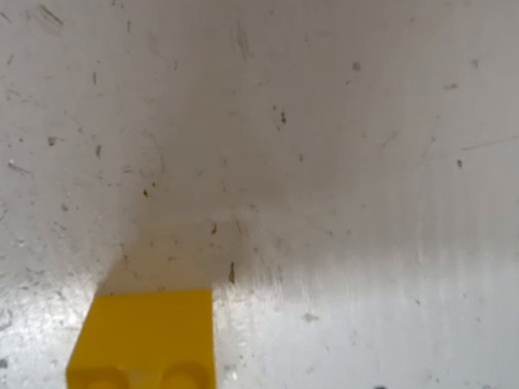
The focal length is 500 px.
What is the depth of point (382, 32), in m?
0.124
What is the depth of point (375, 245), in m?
0.135
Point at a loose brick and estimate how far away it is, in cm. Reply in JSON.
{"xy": [142, 365], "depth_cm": 10.8}
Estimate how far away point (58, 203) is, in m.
0.128
